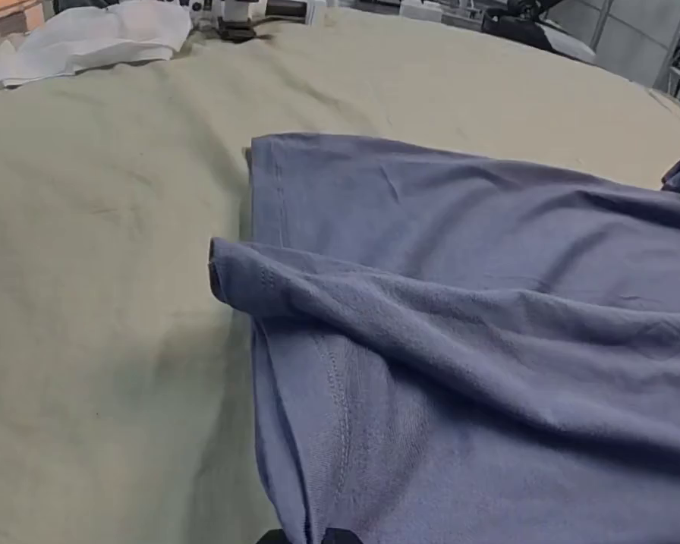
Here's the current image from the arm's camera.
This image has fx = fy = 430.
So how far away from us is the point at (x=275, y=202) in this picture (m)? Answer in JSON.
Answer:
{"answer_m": 0.260}
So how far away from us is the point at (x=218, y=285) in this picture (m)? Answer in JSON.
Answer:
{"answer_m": 0.170}
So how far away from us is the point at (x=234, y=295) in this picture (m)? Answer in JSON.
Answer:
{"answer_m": 0.170}
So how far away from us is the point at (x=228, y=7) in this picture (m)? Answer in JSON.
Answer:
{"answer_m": 0.587}
